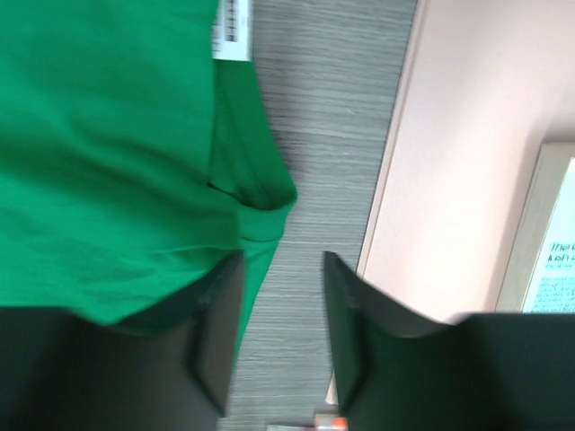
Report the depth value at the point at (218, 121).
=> about 16.2 centimeters
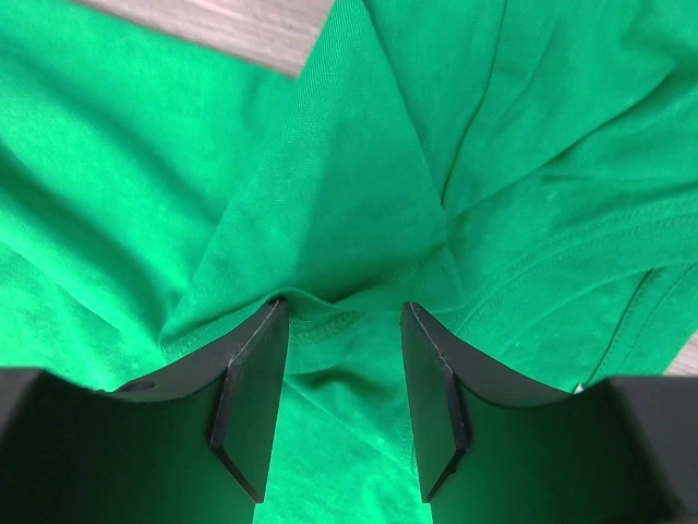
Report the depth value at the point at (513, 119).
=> about 14.8 centimeters
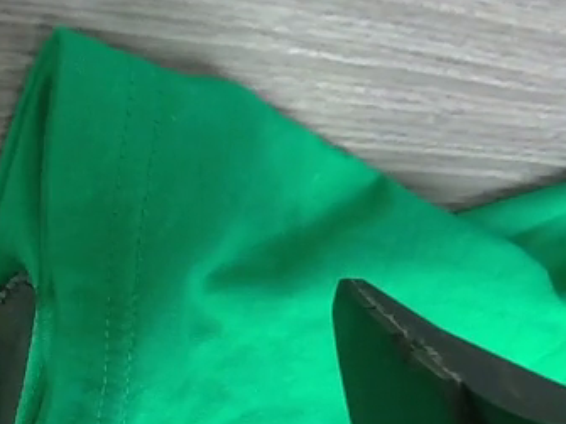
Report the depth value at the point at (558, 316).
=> about 23.7 centimeters
